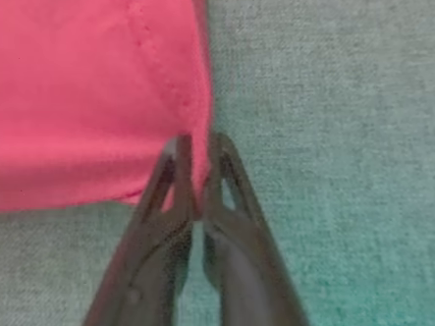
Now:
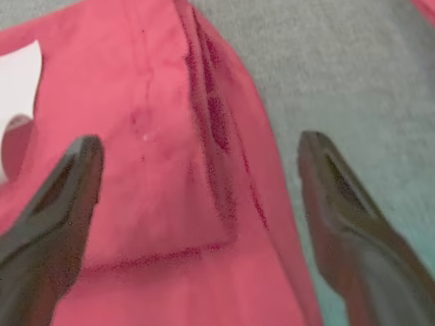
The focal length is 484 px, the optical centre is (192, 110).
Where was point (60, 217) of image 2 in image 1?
on the gripper
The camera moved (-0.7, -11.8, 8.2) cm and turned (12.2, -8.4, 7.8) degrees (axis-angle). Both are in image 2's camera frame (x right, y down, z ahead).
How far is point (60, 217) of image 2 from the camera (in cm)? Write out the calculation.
Match in image 1: it moves with the camera, so can't triangulate
Estimated depth ~ 8.3 cm
